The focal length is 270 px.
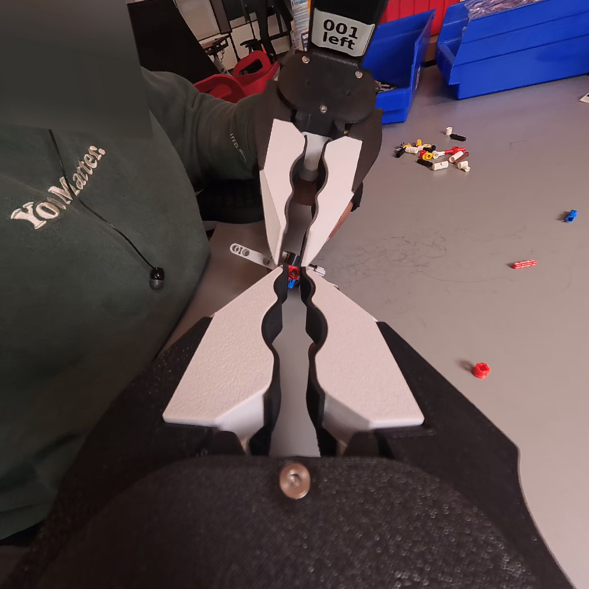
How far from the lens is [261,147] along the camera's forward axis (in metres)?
0.18

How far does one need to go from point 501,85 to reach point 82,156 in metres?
0.60

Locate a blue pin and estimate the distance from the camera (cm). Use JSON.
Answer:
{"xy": [570, 215], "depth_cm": 22.9}

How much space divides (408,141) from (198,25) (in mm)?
6210

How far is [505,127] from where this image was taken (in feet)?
1.19

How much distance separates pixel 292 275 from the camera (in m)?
0.15

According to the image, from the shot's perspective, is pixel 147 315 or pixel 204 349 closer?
pixel 204 349

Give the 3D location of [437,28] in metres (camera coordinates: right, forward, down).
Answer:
(0.339, 0.632, -0.636)

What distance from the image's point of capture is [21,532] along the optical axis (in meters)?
0.24

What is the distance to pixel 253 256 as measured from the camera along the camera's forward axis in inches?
7.73

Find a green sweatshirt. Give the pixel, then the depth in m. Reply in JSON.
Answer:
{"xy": [64, 250], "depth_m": 0.192}

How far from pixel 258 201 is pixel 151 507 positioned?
34.9 centimetres

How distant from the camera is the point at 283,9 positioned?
2.63 m

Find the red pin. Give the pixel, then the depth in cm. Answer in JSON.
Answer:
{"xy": [524, 264], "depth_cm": 21.2}

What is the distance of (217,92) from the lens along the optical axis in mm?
807

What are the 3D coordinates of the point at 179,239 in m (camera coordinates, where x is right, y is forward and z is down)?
(-0.120, 0.277, -0.057)

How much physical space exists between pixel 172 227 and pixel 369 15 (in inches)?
8.96

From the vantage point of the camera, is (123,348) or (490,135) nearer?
(123,348)

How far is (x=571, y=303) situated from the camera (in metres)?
0.19
